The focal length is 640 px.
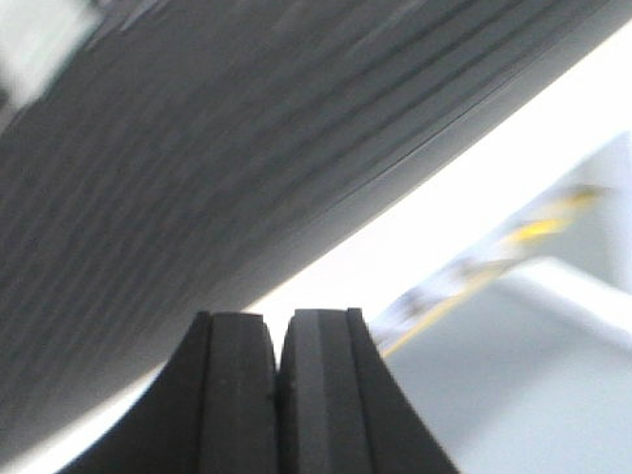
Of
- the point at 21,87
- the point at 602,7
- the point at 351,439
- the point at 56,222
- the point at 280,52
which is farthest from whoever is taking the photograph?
the point at 602,7

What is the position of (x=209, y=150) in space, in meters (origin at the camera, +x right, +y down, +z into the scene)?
(-0.048, -0.039, 0.284)

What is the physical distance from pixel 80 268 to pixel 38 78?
0.279 feet

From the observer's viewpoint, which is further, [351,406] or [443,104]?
[443,104]

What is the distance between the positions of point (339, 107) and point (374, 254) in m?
0.087

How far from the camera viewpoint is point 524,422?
111.3cm

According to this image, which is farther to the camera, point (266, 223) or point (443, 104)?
point (443, 104)

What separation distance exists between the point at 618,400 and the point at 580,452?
0.360 feet

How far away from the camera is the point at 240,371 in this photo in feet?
0.310

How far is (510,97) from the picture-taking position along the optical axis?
1.240 feet

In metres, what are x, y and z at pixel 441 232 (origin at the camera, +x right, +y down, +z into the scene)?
(0.069, -0.003, 0.363)

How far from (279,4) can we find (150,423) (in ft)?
0.752

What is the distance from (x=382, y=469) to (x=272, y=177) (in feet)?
0.791

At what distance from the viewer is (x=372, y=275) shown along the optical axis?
0.351m

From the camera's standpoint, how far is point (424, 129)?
354 mm

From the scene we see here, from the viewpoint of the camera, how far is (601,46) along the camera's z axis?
15.55 inches

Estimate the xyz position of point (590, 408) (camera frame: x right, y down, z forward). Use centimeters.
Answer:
(45.1, 28.0, 112.0)

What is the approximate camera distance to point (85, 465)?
0.072 m

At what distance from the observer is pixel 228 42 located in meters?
0.268

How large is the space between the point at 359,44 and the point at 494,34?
0.292ft

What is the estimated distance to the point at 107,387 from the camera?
315mm

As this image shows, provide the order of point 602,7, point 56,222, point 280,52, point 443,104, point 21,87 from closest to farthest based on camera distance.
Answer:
point 21,87 < point 56,222 < point 280,52 < point 443,104 < point 602,7

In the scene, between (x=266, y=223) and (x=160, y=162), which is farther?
(x=266, y=223)
